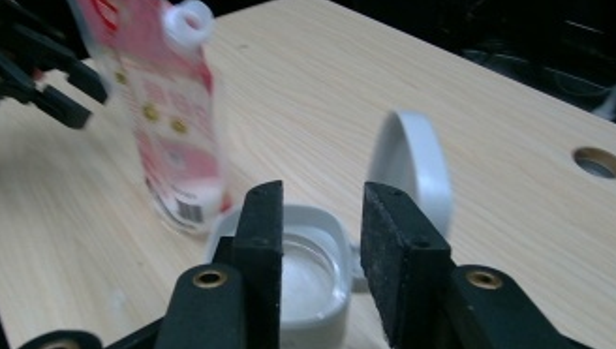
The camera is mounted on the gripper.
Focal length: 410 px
Q1. Compute the depth of the container @ [305, 293] in camera coordinates. Round it.
A1. It's about 22 cm away.

Q2. Q: distance between the container @ [305, 293] and point [209, 299]? Round it.
A2. Straight line: 16 cm.

Q3. How far away does point [14, 216] sit from the point where this was shot? Round it.
A3. It's about 35 cm away.

Q4. What's the depth of point [209, 299] in this frame? Round it.
A4. Approximately 6 cm.

Q5. Tell me how far it is between point [338, 12] and point [400, 242]. Round it.
A5. I get 67 cm.

Q6. what's the real distance point [459, 6] to point [611, 295]
Round it.
A6. Roughly 174 cm.

